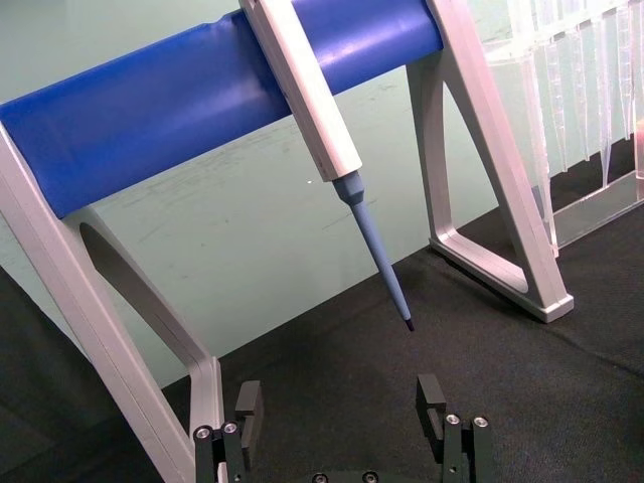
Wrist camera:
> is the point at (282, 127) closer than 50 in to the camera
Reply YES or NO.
YES
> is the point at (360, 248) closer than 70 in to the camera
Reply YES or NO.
YES
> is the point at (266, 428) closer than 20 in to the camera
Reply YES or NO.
YES
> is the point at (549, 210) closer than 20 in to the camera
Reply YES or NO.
YES
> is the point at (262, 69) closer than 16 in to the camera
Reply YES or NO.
YES
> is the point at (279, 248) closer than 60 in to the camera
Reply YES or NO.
YES
